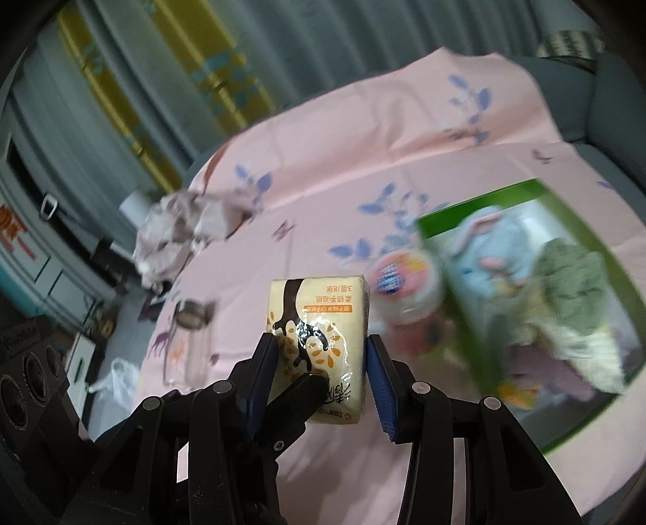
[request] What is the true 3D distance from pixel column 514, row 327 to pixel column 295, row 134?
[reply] 58 cm
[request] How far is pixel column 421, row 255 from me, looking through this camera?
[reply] 20 cm
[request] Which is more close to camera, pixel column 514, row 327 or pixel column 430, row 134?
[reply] pixel column 514, row 327
